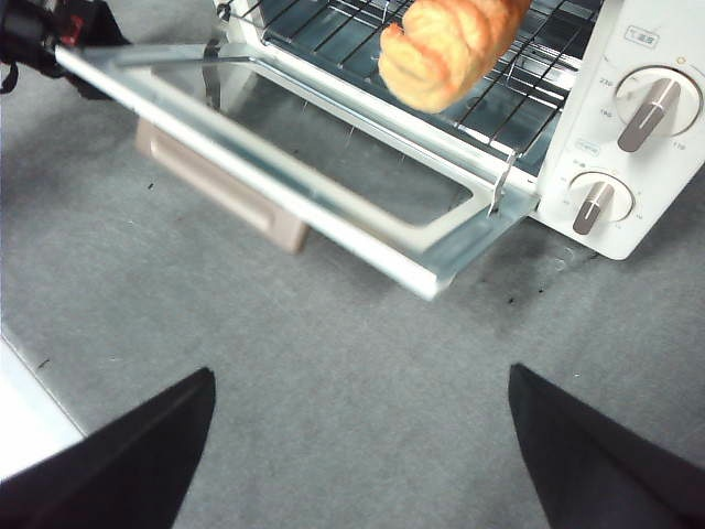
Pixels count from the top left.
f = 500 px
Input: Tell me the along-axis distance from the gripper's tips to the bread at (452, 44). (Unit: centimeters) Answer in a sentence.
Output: The bread at (452, 44) is 20 cm ahead.
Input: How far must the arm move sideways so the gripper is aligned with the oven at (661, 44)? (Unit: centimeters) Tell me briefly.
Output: Best guess: 12 cm right.
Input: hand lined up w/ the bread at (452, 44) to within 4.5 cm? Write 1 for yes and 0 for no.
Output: 0
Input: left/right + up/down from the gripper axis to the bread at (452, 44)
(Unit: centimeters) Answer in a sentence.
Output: Go 5 cm right and 9 cm up.
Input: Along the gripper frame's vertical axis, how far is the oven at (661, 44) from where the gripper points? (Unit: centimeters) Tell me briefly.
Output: 8 cm up relative to the gripper axis.
